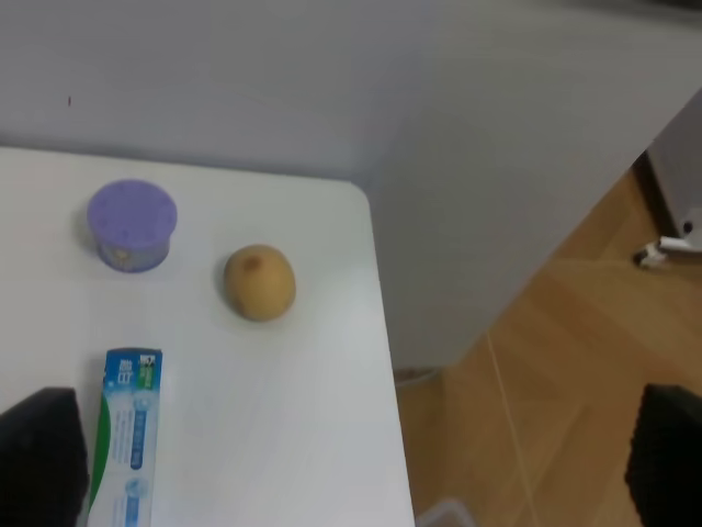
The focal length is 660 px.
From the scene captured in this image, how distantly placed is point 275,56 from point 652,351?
60.44 inches

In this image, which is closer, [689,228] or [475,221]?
[475,221]

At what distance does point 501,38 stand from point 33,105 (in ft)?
1.404

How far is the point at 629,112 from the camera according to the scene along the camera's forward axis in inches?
27.68

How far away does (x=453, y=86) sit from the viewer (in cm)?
63.7

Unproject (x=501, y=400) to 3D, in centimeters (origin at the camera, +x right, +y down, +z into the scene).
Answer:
(36.0, 31.0, 155.6)

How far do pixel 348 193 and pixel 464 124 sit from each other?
143 mm

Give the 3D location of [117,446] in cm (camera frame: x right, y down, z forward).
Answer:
(-16.1, 12.4, 46.6)

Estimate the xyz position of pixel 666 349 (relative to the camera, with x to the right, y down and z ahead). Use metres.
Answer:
(0.856, 0.219, 1.797)

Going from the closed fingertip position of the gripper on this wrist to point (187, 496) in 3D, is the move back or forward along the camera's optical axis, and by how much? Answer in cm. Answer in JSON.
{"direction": "forward", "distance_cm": 39.1}

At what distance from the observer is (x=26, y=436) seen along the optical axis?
95 millimetres

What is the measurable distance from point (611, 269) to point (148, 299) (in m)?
1.610

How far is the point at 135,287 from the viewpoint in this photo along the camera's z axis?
0.597 meters

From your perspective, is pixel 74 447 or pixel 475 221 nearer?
pixel 74 447

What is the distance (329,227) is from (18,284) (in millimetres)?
294

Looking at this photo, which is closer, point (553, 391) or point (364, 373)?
point (364, 373)

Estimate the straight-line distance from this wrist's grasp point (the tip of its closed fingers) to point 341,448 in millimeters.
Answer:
460

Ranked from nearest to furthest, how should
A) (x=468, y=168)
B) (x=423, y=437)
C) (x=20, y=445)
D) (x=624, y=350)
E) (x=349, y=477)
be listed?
(x=20, y=445) < (x=349, y=477) < (x=468, y=168) < (x=423, y=437) < (x=624, y=350)

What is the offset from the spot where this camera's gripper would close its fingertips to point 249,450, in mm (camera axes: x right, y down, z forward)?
(-85, 118, 423)

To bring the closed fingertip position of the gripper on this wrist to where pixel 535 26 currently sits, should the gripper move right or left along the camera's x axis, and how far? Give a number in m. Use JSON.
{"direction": "right", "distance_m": 0.158}

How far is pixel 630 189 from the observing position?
6.951 feet

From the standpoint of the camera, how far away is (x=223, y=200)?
26.54 inches

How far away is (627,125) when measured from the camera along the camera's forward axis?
0.725m

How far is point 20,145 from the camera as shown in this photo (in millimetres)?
653

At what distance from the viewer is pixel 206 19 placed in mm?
540

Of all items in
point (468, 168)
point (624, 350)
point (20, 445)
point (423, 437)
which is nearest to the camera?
point (20, 445)

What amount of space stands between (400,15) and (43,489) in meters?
0.523
